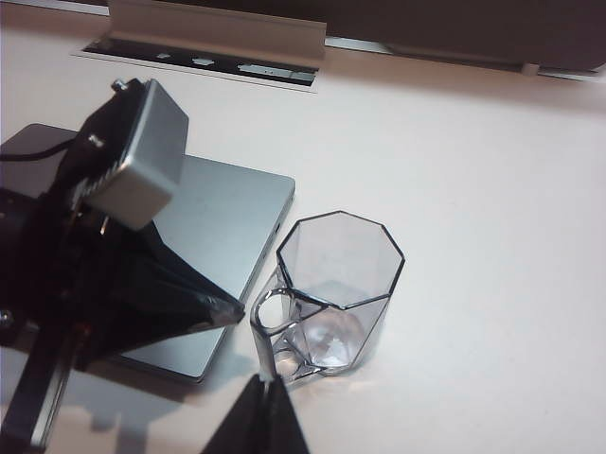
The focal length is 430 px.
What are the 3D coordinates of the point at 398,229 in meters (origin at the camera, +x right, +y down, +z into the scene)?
(0.090, 0.004, 0.431)

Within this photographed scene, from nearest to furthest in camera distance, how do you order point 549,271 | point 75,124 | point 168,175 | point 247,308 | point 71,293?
point 168,175 → point 71,293 → point 247,308 → point 549,271 → point 75,124

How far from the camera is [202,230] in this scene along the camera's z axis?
0.392 meters

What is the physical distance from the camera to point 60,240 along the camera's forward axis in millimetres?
189

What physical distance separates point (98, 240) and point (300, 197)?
0.274m

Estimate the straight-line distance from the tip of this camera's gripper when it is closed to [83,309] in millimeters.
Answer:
120

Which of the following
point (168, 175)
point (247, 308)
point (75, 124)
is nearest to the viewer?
point (168, 175)

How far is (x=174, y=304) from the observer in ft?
0.719

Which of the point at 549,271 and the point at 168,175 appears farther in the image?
the point at 549,271

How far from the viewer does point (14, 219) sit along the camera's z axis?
0.183 metres

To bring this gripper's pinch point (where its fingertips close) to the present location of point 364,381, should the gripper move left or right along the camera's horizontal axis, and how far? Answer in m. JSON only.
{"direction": "right", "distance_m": 0.050}

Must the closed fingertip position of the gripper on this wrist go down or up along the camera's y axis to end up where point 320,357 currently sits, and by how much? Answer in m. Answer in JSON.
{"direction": "down", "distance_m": 0.062}

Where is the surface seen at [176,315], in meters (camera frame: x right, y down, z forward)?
(-0.071, 0.048, 0.231)

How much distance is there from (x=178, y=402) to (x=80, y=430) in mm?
64

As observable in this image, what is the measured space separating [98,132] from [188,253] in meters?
0.224

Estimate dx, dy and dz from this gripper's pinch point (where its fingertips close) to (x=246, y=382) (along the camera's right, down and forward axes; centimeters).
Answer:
(-3.6, 7.8, 22.0)

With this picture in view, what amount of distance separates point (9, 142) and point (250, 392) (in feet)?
1.672

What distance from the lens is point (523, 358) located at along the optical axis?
33.8 centimetres

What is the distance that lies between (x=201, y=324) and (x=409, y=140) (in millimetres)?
388

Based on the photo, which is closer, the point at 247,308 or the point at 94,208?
the point at 94,208

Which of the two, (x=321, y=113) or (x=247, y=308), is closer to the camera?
(x=247, y=308)

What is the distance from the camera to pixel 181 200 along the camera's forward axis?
1.370ft

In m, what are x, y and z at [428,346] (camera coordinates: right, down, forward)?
(0.095, 0.096, 0.342)

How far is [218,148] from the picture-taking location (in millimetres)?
513

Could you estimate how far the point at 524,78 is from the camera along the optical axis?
2.186 ft

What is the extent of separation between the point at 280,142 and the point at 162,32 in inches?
14.06

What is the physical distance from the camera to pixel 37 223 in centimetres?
18.6
